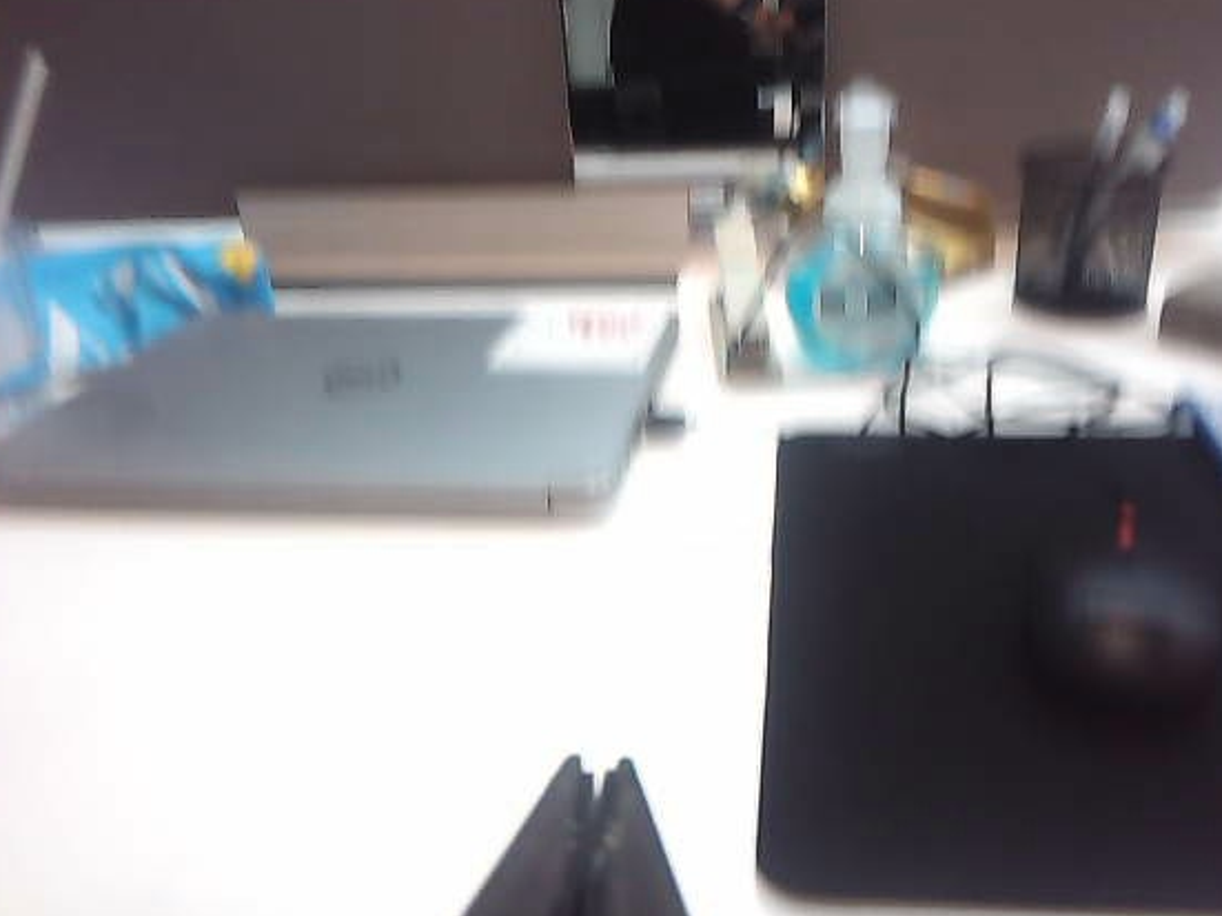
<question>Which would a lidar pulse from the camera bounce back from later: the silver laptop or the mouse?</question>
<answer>the silver laptop</answer>
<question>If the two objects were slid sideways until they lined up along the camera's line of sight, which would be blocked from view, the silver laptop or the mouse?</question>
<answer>the silver laptop</answer>
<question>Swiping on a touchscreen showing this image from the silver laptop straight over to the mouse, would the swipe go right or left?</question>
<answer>right</answer>
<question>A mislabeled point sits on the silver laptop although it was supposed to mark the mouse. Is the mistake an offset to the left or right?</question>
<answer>left</answer>
